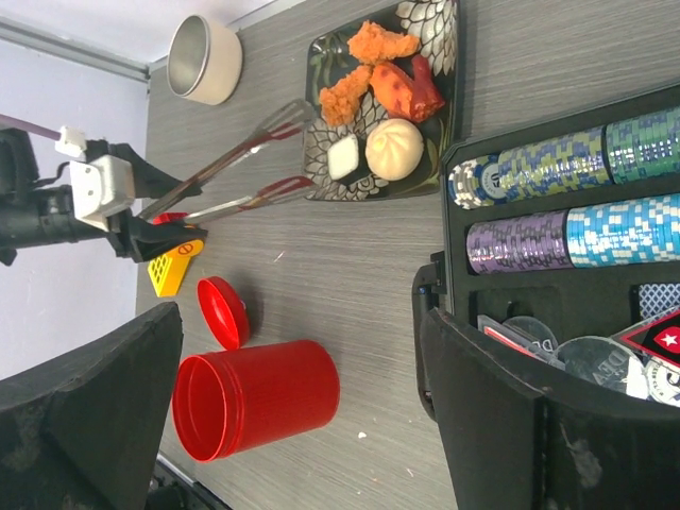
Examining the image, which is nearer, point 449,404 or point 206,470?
point 449,404

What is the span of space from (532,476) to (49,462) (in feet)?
0.259

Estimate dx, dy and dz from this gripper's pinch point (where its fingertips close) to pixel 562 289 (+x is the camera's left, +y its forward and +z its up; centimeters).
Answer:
(-16.4, 17.3, -0.4)

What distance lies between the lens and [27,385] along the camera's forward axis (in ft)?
0.255

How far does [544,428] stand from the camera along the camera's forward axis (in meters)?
0.074

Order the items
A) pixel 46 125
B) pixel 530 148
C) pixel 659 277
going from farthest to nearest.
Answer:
1. pixel 46 125
2. pixel 530 148
3. pixel 659 277

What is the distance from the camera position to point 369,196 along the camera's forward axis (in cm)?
47.8

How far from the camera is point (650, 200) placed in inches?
11.15

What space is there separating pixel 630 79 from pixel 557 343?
0.198m

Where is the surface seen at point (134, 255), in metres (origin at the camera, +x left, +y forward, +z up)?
(0.221, 0.478, -0.001)

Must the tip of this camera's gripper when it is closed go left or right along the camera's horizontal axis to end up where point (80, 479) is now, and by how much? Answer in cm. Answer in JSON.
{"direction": "left", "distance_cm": 3.4}

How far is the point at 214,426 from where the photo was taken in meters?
0.483

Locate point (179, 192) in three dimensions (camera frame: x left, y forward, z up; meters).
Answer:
(0.178, 0.496, 0.068)

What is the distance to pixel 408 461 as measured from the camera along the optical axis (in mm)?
459

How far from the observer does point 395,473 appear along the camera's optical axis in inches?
18.40

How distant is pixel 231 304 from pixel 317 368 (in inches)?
5.88

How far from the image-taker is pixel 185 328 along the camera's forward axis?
758 millimetres

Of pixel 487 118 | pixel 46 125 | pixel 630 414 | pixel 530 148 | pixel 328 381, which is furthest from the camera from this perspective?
pixel 46 125

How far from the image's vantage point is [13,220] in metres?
0.409

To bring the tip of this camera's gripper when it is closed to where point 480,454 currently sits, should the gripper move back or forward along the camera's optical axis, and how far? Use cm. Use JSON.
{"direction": "back", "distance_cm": 4.9}

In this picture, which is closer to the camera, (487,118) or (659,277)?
(659,277)

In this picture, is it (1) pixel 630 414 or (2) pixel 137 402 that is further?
(2) pixel 137 402

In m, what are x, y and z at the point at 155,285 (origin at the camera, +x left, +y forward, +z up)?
(0.316, 0.765, -0.052)

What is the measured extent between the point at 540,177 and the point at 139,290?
0.791 meters

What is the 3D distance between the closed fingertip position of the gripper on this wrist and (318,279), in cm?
40.4

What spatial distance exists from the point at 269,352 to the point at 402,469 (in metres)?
0.180
